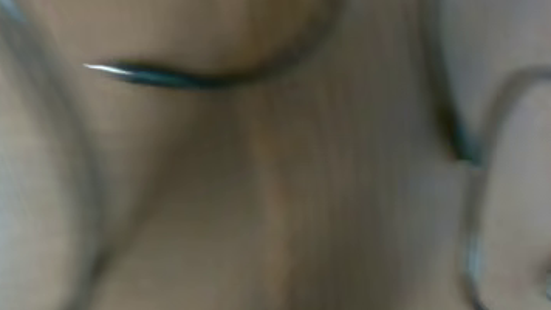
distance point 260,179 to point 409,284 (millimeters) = 102
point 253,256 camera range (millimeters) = 215
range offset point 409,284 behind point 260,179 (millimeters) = 45
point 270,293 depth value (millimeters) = 220
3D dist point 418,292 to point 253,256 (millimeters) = 99
